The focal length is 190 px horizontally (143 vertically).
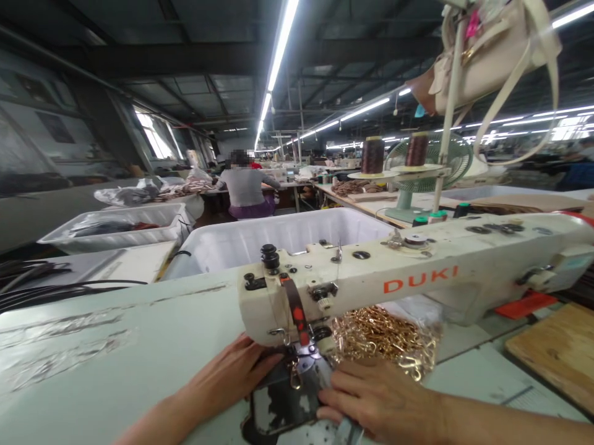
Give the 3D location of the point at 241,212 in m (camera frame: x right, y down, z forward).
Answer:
(-0.523, -0.127, 1.841)

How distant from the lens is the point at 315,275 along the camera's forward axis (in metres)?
0.200

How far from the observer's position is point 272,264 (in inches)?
8.56

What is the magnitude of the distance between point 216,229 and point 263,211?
2.753 ft

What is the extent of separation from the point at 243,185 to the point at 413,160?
142.4cm

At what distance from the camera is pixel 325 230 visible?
130.7cm

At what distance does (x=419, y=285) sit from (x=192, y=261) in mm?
829

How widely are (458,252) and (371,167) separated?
12.91 inches

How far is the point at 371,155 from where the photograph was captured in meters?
0.444

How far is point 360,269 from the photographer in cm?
21.0

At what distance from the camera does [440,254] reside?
22.2cm

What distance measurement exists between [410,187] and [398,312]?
31.74 inches

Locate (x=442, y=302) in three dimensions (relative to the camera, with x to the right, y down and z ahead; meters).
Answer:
(0.251, 0.183, 0.316)

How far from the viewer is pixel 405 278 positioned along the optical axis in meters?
0.215

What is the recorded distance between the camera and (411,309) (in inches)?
11.93

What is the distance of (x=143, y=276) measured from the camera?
25.09 inches

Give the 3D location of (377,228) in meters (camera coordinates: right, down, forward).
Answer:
(0.449, 0.040, 1.048)
